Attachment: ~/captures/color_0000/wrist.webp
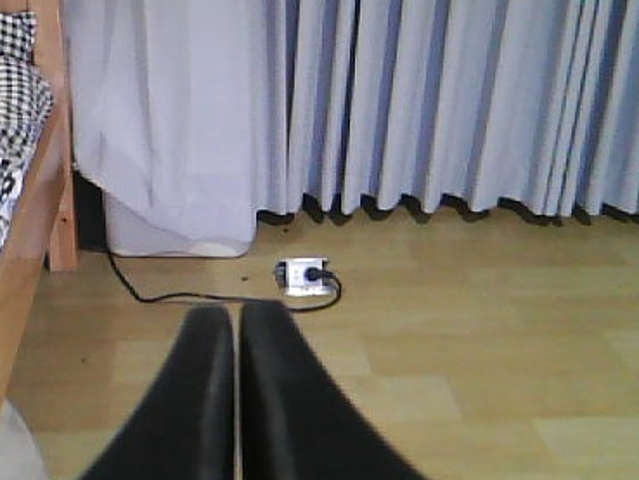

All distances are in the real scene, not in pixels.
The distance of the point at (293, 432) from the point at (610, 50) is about 2.15 m.
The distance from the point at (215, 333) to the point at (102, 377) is 1.55 m.
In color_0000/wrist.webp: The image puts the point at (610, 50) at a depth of 2.07 m.
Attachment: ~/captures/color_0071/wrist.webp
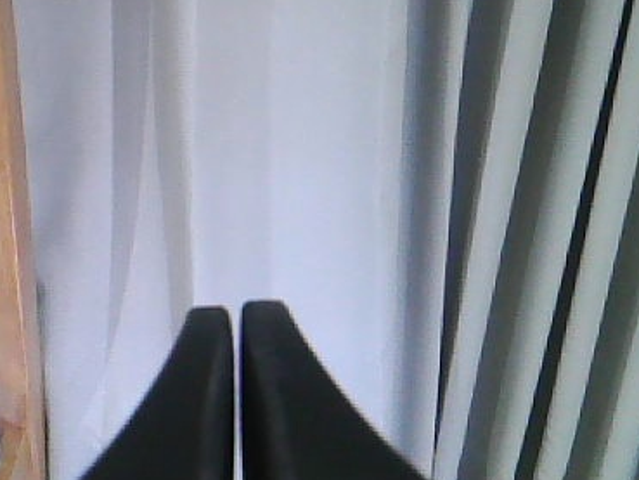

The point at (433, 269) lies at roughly 1.02 m from the camera.
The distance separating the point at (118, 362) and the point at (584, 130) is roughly 0.60 m.
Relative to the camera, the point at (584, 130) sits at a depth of 1.04 m.
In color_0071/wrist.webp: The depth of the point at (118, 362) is 0.98 m.
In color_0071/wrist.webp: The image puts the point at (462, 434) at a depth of 1.19 m.
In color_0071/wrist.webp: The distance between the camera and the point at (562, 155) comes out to 1.06 m.
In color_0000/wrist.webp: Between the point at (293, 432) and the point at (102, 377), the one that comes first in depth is the point at (293, 432).
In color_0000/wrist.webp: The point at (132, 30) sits 1.72 m from the camera.
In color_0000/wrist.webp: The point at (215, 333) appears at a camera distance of 0.11 m.
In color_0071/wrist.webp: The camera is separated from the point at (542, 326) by 1.14 m.
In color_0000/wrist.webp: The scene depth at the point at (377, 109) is 2.06 m.
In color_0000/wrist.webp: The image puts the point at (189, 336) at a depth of 0.10 m.
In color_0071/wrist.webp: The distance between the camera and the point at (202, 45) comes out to 0.80 m.
